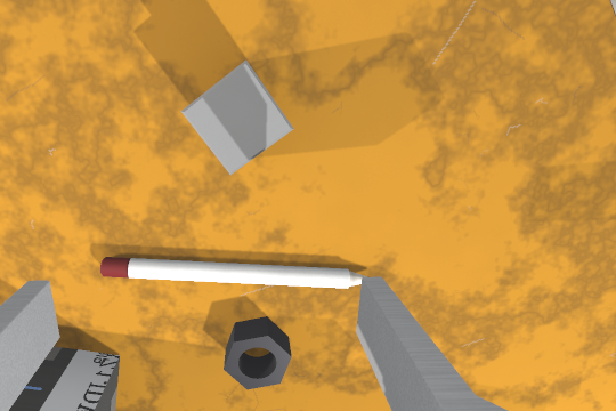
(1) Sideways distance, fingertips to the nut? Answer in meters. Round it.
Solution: right by 0.02 m
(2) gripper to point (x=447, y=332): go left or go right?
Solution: right
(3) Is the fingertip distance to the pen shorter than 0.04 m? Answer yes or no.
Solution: no
